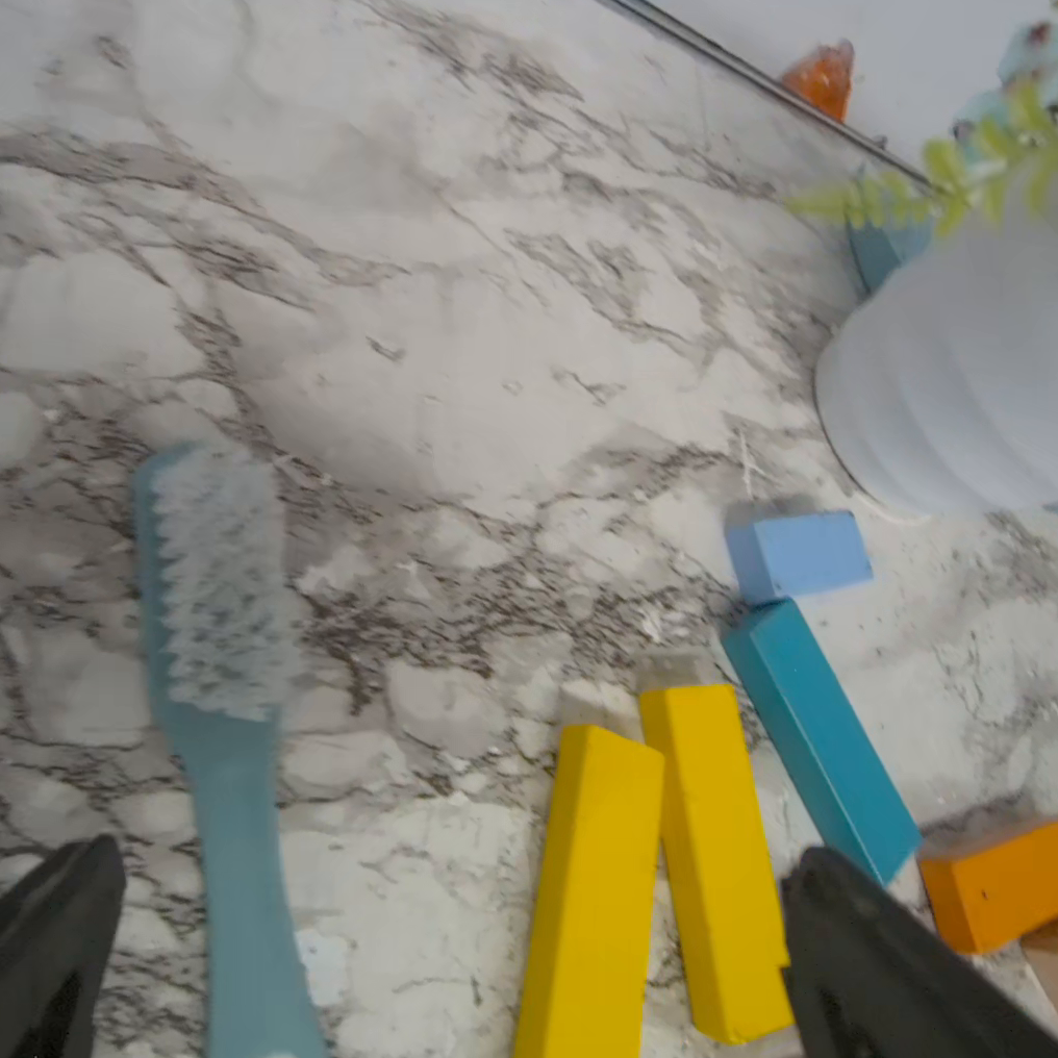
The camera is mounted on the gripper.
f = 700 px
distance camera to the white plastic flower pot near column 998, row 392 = 25 cm.
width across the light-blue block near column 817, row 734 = 3 cm.
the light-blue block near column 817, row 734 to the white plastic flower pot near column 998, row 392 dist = 13 cm.
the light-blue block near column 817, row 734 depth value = 25 cm.
